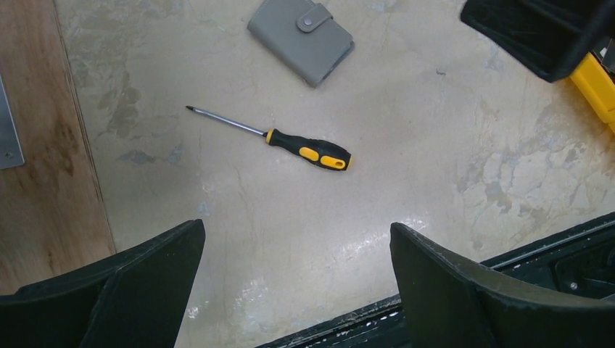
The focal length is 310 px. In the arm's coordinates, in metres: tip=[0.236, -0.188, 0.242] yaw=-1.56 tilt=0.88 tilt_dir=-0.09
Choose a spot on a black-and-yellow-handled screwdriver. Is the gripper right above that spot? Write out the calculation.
Black-and-yellow-handled screwdriver: pixel (323, 154)
Spot straight below the gripper: (282, 202)
Error right in the picture ~ 0.046 m
Error up in the picture ~ 0.057 m
Picture right, in the arm's axes = (cos(yaw), sin(yaw)) = (cos(-1.56), sin(-1.56)) = (0.011, -1.000)
Picture up, in the arm's axes = (-sin(yaw), cos(yaw)) = (1.000, 0.011)
Move = error right * picture right + error up * picture up = 0.046 * (0.011, -1.000) + 0.057 * (1.000, 0.011) = (0.058, -0.045) m
Target = tip + move = (0.236, -0.188) + (0.058, -0.045) = (0.294, -0.233) m
Distance to move = sqrt(0.058**2 + (-0.045)**2) = 0.073 m
Lined up (within 0.02 m)? 0.073 >= 0.02, so no
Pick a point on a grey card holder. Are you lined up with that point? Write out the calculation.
Grey card holder: pixel (293, 25)
Spot straight below the gripper: (282, 202)
Error right in the picture ~ 0.010 m
Error up in the picture ~ 0.203 m
Picture right, in the arm's axes = (cos(yaw), sin(yaw)) = (cos(-1.56), sin(-1.56)) = (0.011, -1.000)
Picture up, in the arm's axes = (-sin(yaw), cos(yaw)) = (1.000, 0.011)
Move = error right * picture right + error up * picture up = 0.010 * (0.011, -1.000) + 0.203 * (1.000, 0.011) = (0.203, -0.008) m
Target = tip + move = (0.236, -0.188) + (0.203, -0.008) = (0.439, -0.196) m
Distance to move = sqrt(0.203**2 + (-0.008)**2) = 0.203 m
Lined up (within 0.02 m)? 0.203 >= 0.02, so no
